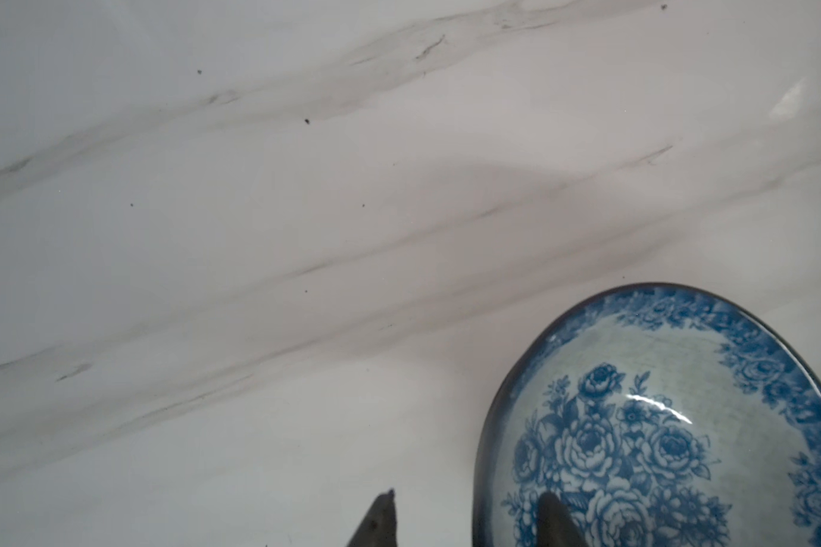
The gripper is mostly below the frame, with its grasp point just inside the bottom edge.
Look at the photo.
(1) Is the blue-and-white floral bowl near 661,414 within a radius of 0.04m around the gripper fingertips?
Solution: no
